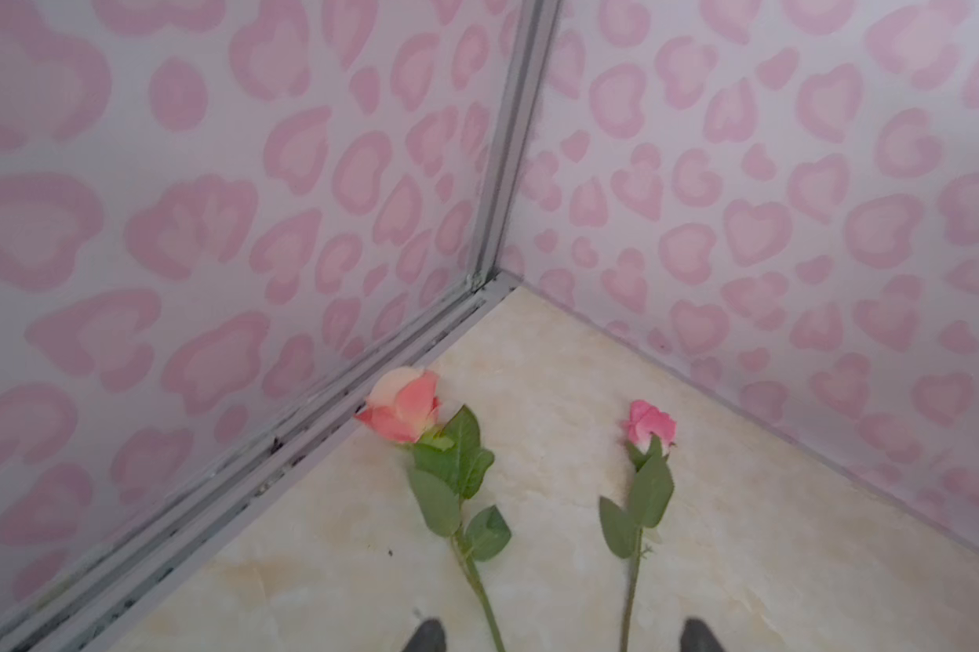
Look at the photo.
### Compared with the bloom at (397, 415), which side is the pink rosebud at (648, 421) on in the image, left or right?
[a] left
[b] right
b

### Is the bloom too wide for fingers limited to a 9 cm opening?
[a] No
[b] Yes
a

